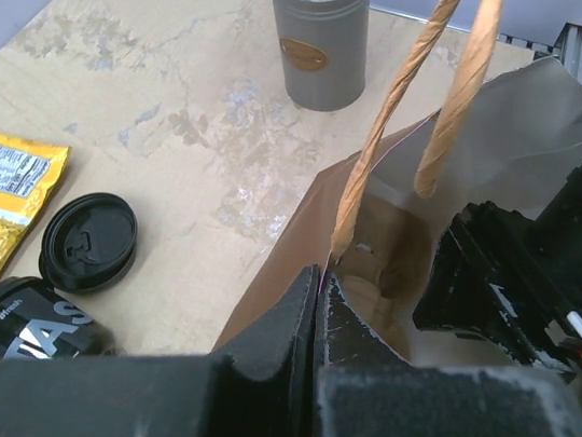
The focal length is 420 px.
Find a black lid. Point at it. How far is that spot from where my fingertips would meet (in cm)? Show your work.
Where the fingertips would meet: at (319, 280), depth: about 14.8 cm
Black lid: at (88, 242), depth: about 42.3 cm
Forward = object depth - fingertip depth = 42.3 - 14.8 = 27.5 cm
Right of the fingertips: about -25.0 cm
Down from the fingertips: about 0.8 cm
Straight-line distance = sqrt(forward^2 + right^2 + down^2) = sqrt(27.5^2 + (-25.0)^2 + 0.8^2) = 37.2 cm
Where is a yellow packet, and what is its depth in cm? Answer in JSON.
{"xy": [28, 168], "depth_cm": 45.9}
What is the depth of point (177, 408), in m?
0.03
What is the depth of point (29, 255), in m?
0.44
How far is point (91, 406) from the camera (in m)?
0.03
